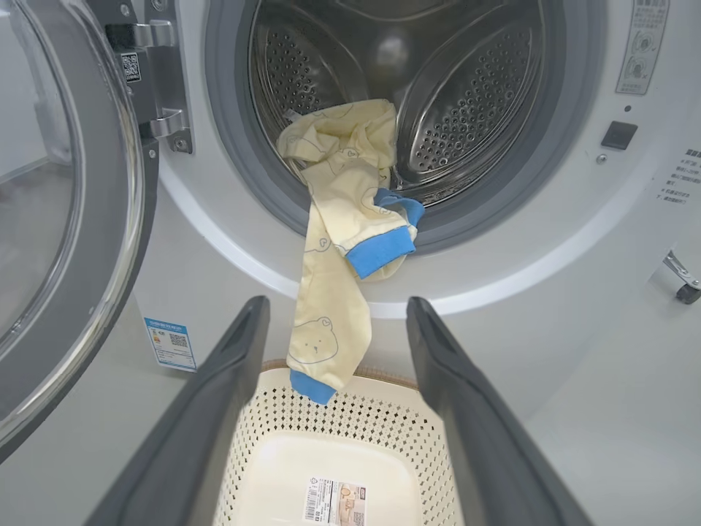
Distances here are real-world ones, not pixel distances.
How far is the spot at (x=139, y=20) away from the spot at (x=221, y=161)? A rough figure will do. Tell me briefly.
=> Roughly 135 mm.
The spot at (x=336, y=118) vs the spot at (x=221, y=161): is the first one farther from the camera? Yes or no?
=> yes
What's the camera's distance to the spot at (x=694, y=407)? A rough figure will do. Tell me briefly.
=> About 682 mm.
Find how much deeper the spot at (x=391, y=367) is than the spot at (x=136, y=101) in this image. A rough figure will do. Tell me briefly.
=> It's 221 mm deeper.
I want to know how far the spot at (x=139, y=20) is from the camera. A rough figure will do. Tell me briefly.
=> I'd estimate 275 mm.
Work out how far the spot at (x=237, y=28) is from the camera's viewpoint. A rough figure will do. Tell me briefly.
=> I'd say 286 mm.
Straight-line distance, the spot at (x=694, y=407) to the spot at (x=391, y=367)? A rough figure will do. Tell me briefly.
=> Best guess: 645 mm.
